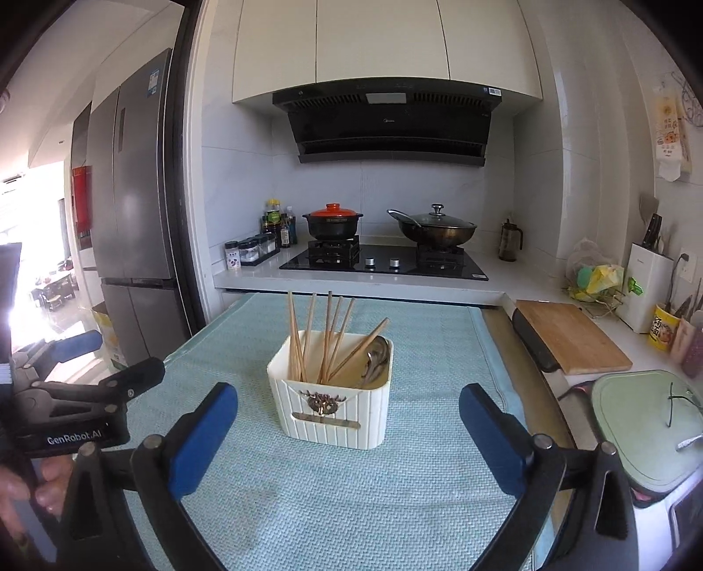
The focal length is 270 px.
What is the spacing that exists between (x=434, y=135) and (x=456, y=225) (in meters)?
0.447

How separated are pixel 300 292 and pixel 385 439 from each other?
0.608 meters

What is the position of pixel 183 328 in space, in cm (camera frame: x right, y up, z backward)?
(-70.7, -10.7, -101.4)

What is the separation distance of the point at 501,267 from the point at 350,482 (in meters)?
0.994

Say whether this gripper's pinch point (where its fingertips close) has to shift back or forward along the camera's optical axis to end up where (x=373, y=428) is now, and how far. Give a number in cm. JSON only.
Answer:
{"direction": "forward", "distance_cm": 20.5}

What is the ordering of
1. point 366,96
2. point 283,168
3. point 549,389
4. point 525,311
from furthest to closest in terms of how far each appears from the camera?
point 283,168
point 366,96
point 525,311
point 549,389

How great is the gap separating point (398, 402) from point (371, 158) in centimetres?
108.4

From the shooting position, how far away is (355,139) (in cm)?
105.2

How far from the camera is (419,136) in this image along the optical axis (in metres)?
0.976

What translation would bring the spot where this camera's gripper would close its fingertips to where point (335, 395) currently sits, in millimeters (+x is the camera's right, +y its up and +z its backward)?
(-16, -74, -184)

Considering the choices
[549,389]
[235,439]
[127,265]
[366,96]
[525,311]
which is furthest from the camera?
[127,265]

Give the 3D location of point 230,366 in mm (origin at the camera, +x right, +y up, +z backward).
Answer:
(-254, -138, -540)

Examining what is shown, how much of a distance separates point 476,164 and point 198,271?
4.119 ft

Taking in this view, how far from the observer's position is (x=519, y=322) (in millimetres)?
591

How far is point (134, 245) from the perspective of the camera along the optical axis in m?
0.927

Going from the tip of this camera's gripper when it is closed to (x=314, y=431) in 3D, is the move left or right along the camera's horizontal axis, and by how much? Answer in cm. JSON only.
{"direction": "left", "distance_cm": 4.8}

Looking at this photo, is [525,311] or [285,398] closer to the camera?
[285,398]

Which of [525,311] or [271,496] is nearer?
[271,496]

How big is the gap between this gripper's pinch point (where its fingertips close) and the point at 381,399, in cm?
20.4

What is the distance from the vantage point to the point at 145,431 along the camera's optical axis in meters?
0.344

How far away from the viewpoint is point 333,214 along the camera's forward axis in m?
1.011

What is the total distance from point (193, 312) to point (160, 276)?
234 mm

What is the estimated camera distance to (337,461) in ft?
1.099

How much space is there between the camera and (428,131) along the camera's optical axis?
949 mm

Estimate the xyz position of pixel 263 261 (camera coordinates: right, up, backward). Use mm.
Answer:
(-354, 181, -1096)

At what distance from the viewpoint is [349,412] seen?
0.322 metres

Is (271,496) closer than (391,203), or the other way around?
(271,496)
